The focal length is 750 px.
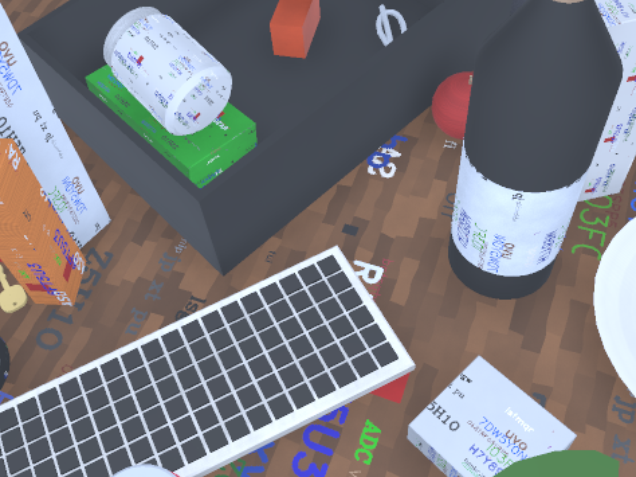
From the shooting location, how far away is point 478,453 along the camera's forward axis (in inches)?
22.25

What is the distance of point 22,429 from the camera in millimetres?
609

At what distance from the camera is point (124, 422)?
605 millimetres

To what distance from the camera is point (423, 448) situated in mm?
588

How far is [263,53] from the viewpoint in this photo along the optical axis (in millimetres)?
843

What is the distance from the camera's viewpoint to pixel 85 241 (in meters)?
0.72

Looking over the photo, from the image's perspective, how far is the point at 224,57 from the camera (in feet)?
2.77
